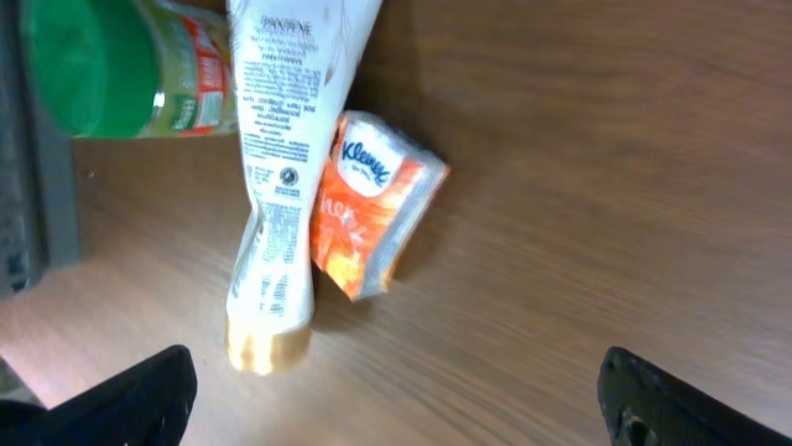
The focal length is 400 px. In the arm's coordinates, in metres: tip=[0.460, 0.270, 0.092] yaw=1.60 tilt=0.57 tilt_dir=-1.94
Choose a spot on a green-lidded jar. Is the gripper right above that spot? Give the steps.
Green-lidded jar: at (128, 57)
Going straight down, the gripper lands at: (506, 261)
Offset right in the image ≈ -0.143 m
Offset up in the image ≈ 0.085 m
Image right, in the arm's axes = (cos(yaw), sin(yaw)) = (cos(1.60), sin(1.60)) = (-0.029, 1.000)
Image up, in the arm's axes = (-sin(yaw), cos(yaw)) = (-1.000, -0.029)
Move = offset right · image right + offset up · image up = -0.143 · (-0.029, 1.000) + 0.085 · (-1.000, -0.029) = (-0.081, -0.145) m
Target = tip + move = (0.460, 0.270) + (-0.081, -0.145) = (0.379, 0.125) m
Length of the move = √((-0.081)² + (-0.145)²) = 0.166 m
Lined up (within 0.02 m)? 0.166 ≥ 0.02, so no
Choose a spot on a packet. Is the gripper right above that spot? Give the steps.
Packet: at (384, 175)
Going straight down, the gripper lands at: (506, 261)
Offset right in the image ≈ -0.046 m
Offset up in the image ≈ 0.037 m
Image right, in the arm's axes = (cos(yaw), sin(yaw)) = (cos(1.60), sin(1.60)) = (-0.029, 1.000)
Image up, in the arm's axes = (-sin(yaw), cos(yaw)) = (-1.000, -0.029)
Move = offset right · image right + offset up · image up = -0.046 · (-0.029, 1.000) + 0.037 · (-1.000, -0.029) = (-0.036, -0.047) m
Target = tip + move = (0.460, 0.270) + (-0.036, -0.047) = (0.424, 0.223) m
Length of the move = √((-0.036)² + (-0.047)²) = 0.059 m
Lined up (within 0.02 m)? 0.059 ≥ 0.02, so no
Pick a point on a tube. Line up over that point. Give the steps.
Tube: at (298, 37)
Going straight down, the gripper lands at: (506, 261)
Offset right in the image ≈ -0.086 m
Offset up in the image ≈ 0.095 m
Image right, in the arm's axes = (cos(yaw), sin(yaw)) = (cos(1.60), sin(1.60)) = (-0.029, 1.000)
Image up, in the arm's axes = (-sin(yaw), cos(yaw)) = (-1.000, -0.029)
Move = offset right · image right + offset up · image up = -0.086 · (-0.029, 1.000) + 0.095 · (-1.000, -0.029) = (-0.093, -0.089) m
Target = tip + move = (0.460, 0.270) + (-0.093, -0.089) = (0.367, 0.181) m
Length of the move = √((-0.093)² + (-0.089)²) = 0.129 m
Lined up before the move (within 0.02 m)? 0.129 ≥ 0.02, so no
